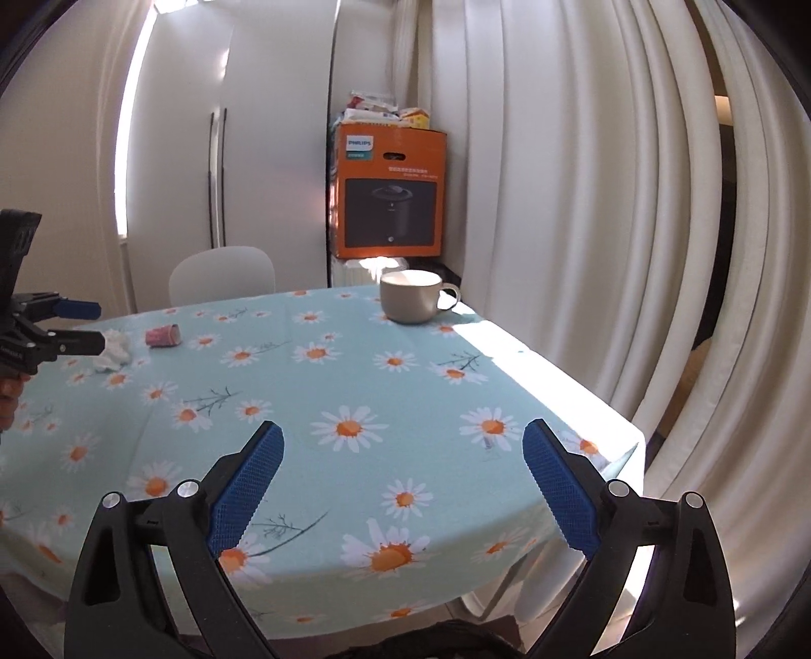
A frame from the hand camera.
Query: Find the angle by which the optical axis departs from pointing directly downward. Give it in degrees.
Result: about 67°
